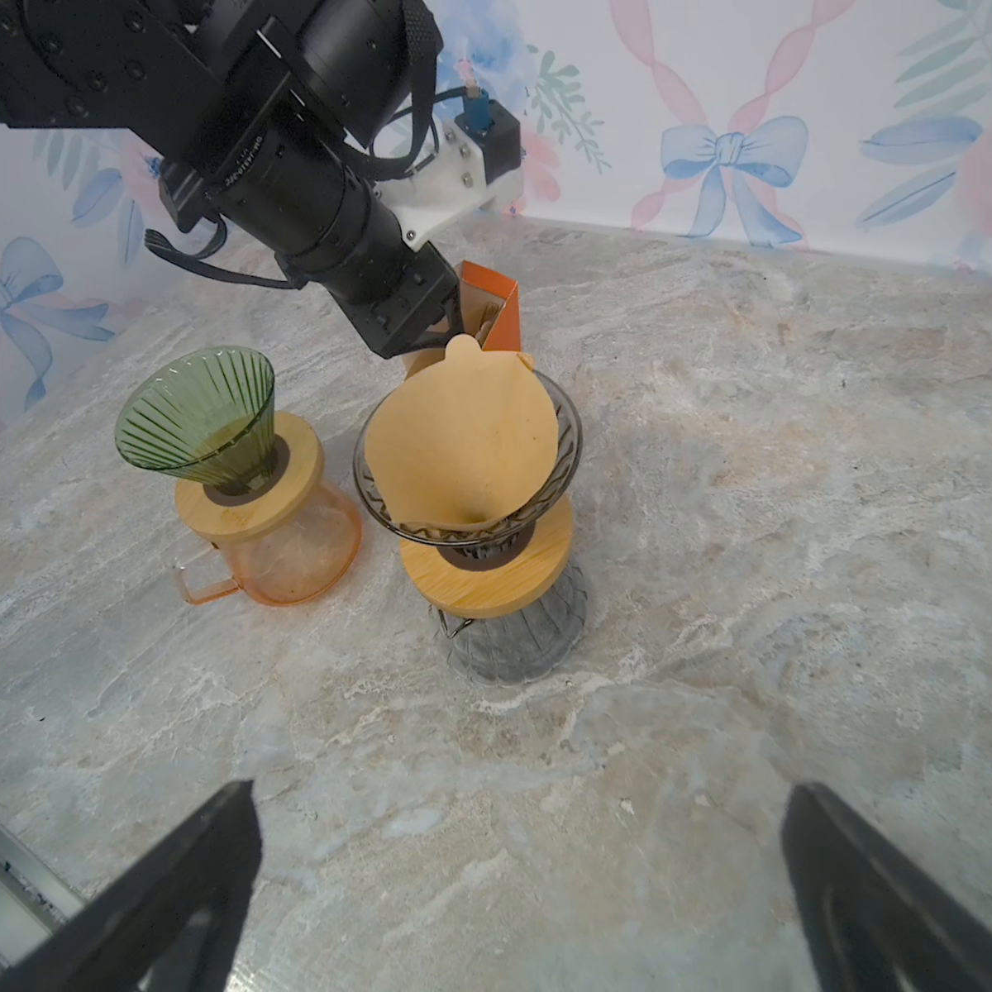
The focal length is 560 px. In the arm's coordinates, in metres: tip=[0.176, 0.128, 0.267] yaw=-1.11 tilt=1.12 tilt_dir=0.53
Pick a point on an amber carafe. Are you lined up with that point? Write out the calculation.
Amber carafe: pixel (295, 559)
Where the gripper would land if lowered vertically: (585, 905)
Error right in the picture ≈ -0.188 m
Error up in the picture ≈ 0.190 m
Picture right, in the arm's axes = (cos(yaw), sin(yaw)) = (cos(-1.11), sin(-1.11)) = (0.445, -0.896)
Picture up, in the arm's axes = (-sin(yaw), cos(yaw)) = (0.896, 0.445)
Move = error right × picture right + error up × picture up = -0.188 × (0.445, -0.896) + 0.190 × (0.896, 0.445) = (0.087, 0.253) m
New position = tip + move = (0.176, 0.128) + (0.087, 0.253) = (0.263, 0.381) m
Length of the move = √(0.087² + 0.253²) = 0.268 m
Lined up (within 0.02 m)? 0.268 ≥ 0.02, so no
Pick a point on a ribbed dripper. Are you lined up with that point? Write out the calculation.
Ribbed dripper: pixel (196, 412)
Where the gripper would land if lowered vertically: (585, 905)
Error right in the picture ≈ -0.235 m
Error up in the picture ≈ 0.253 m
Picture right, in the arm's axes = (cos(yaw), sin(yaw)) = (cos(-1.11), sin(-1.11)) = (0.445, -0.896)
Picture up, in the arm's axes = (-sin(yaw), cos(yaw)) = (0.896, 0.445)
Move = error right × picture right + error up × picture up = -0.235 × (0.445, -0.896) + 0.253 × (0.896, 0.445) = (0.122, 0.323) m
New position = tip + move = (0.176, 0.128) + (0.122, 0.323) = (0.298, 0.451) m
Length of the move = √(0.122² + 0.323²) = 0.345 m
Lined up (within 0.02 m)? 0.345 ≥ 0.02, so no
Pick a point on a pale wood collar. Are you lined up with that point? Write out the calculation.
Pale wood collar: pixel (295, 480)
Where the gripper would land if lowered vertically: (585, 905)
Error right in the picture ≈ -0.172 m
Error up in the picture ≈ 0.216 m
Picture right, in the arm's axes = (cos(yaw), sin(yaw)) = (cos(-1.11), sin(-1.11)) = (0.445, -0.896)
Picture up, in the arm's axes = (-sin(yaw), cos(yaw)) = (0.896, 0.445)
Move = error right × picture right + error up × picture up = -0.172 × (0.445, -0.896) + 0.216 × (0.896, 0.445) = (0.117, 0.250) m
New position = tip + move = (0.176, 0.128) + (0.117, 0.250) = (0.293, 0.378) m
Length of the move = √(0.117² + 0.250²) = 0.276 m
Lined up (within 0.02 m)? 0.276 ≥ 0.02, so no
